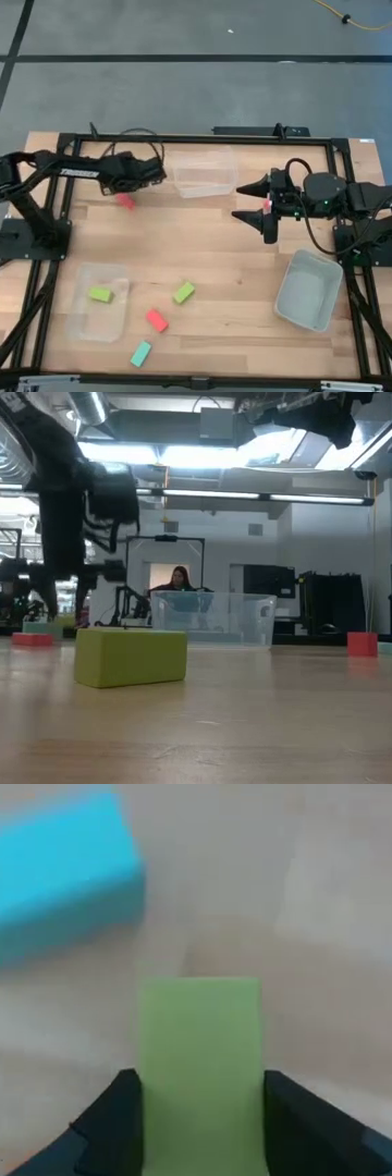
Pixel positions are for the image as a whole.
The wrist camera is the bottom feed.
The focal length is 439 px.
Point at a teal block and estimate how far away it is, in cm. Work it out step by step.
Position in the image: (26, 875)
Opposite edges: (12, 821), (55, 948)
Apparent size = √((55 - 12)² + (948 - 821)²) = 134 px
True size ≈ 3.9 cm
Depth = focal length × true size / apparent size = 439 × 3.9 / 134 = 12.8 cm
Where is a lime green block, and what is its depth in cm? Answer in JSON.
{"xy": [200, 1097], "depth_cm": 10.3}
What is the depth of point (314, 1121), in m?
0.08
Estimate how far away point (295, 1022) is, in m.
0.15
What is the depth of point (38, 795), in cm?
15.6
